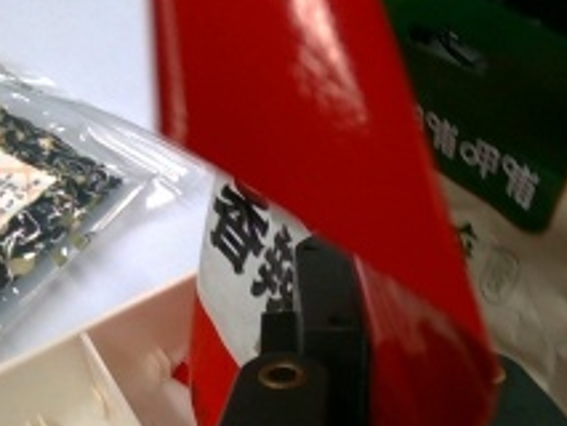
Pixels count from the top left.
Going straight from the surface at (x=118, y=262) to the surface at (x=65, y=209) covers 3.6 cm.
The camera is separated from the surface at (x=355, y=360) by 7.8 cm.
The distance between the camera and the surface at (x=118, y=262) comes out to 28.3 cm.
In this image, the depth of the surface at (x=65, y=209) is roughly 28.3 cm.
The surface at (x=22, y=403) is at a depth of 19.5 cm.
